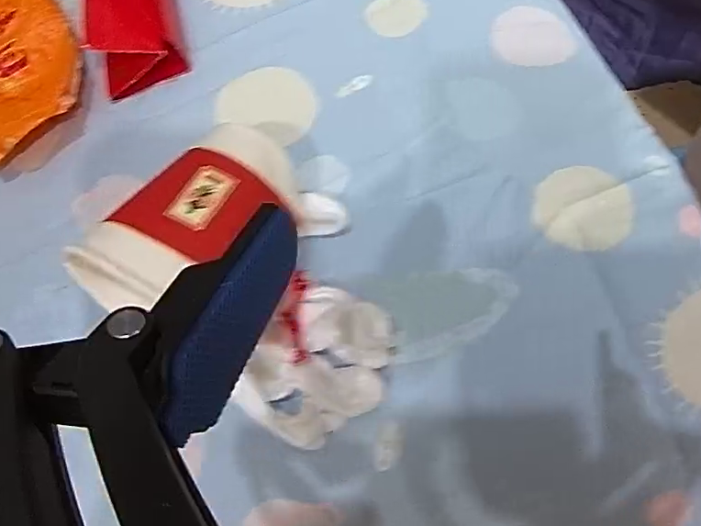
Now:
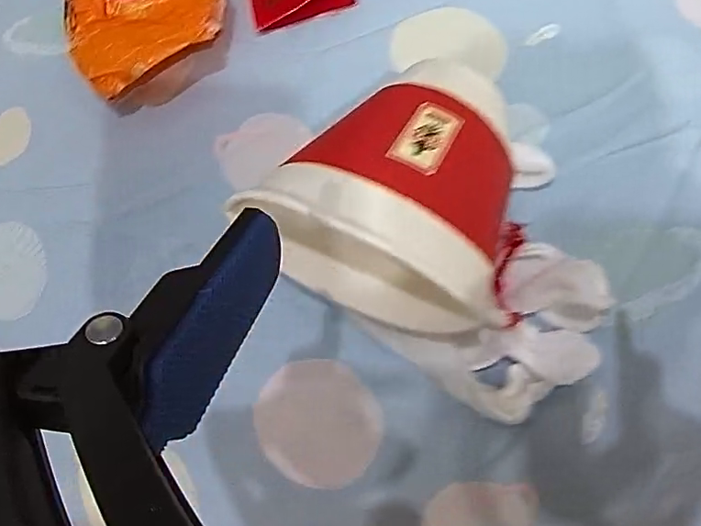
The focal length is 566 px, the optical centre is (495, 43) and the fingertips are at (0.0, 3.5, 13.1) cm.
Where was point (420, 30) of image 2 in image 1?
[242, 90]
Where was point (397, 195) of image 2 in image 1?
[171, 250]
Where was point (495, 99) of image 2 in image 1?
[278, 157]
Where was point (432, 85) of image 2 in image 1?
[217, 149]
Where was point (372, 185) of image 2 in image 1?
[153, 242]
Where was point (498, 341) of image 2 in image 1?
[292, 375]
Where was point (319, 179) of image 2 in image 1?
[116, 237]
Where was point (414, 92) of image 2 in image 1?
[201, 156]
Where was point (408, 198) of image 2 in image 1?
[180, 252]
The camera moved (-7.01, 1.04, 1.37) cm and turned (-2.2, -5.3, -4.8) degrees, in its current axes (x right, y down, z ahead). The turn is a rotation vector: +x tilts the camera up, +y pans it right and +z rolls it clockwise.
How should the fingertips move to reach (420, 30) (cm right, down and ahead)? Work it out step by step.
Match in image 1: (242, 90)
Lens distortion: too large to triangulate
Estimated depth ≈ 26.8 cm
Right of the camera = (x − centre x) × depth ÷ focal length = (420 − 495) × 26.8 ÷ 566 = -3.6 cm
Down from the camera = (y − centre y) × depth ÷ focal length = (30 − 43) × 26.8 ÷ 566 = -0.6 cm
From the fingertips = (right, down, depth) − fingertips = (-3.6, -0.6, 26.8) − (0.0, 3.5, 13.1) = (-3.6, -4.1, 13.7) cm
Between the fingers? no
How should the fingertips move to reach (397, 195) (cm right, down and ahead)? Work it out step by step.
Match in image 1: (171, 250)
Lens distortion: too large to triangulate
Estimated depth ≈ 15.2 cm
Right of the camera = (x − centre x) × depth ÷ focal length = (397 − 495) × 15.2 ÷ 566 = -2.6 cm
Down from the camera = (y − centre y) × depth ÷ focal length = (195 − 43) × 15.2 ÷ 566 = 4.1 cm
From the fingertips = (right, down, depth) − fingertips = (-2.6, 4.1, 15.2) − (0.0, 3.5, 13.1) = (-2.6, 0.6, 2.1) cm
Between the fingers? no
